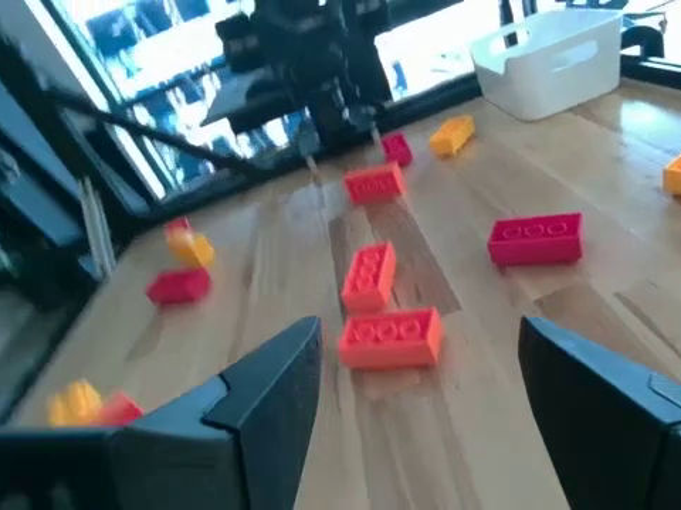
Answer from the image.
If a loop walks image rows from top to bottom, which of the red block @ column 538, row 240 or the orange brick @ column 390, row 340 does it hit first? The red block.
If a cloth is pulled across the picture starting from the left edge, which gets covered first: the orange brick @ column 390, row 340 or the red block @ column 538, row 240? The orange brick.
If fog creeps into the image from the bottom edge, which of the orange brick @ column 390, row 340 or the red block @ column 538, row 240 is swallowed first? The orange brick.
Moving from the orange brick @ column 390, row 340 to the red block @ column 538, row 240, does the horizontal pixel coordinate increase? Yes.
